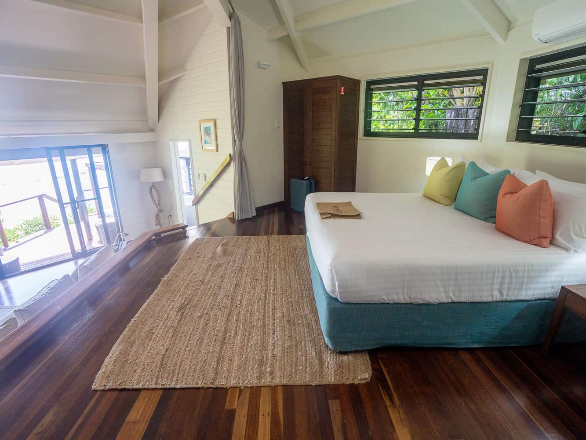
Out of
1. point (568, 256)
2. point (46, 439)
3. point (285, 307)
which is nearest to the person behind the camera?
point (46, 439)

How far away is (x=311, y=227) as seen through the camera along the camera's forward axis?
228 cm

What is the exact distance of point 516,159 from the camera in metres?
3.02

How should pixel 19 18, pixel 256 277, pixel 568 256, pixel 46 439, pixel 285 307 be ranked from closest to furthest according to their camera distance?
pixel 46 439 < pixel 568 256 < pixel 285 307 < pixel 256 277 < pixel 19 18

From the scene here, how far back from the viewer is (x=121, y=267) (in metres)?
2.82

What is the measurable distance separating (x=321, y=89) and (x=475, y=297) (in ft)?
11.1

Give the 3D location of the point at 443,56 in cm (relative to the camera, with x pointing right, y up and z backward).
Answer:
(187, 202, -357)

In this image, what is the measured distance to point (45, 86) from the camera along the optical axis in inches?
163

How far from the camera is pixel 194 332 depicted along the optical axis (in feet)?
6.26

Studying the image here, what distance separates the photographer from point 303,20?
3779mm

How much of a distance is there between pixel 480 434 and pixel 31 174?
6.94m

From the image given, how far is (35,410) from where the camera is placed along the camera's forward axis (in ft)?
4.70

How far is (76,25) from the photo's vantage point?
135 inches

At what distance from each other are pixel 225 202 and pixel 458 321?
3.67 m

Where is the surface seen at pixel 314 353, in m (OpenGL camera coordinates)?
(0.13, -0.78, -1.71)

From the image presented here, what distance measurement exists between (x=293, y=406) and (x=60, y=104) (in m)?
5.33

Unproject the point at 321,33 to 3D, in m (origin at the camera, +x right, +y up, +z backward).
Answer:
(0.40, 2.61, -4.10)

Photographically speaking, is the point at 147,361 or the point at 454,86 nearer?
the point at 147,361

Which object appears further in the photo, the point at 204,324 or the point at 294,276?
the point at 294,276

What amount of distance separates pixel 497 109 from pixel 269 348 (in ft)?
11.5

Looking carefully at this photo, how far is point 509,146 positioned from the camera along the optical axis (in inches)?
122

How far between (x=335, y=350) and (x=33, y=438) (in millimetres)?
1427

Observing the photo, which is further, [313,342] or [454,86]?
[454,86]
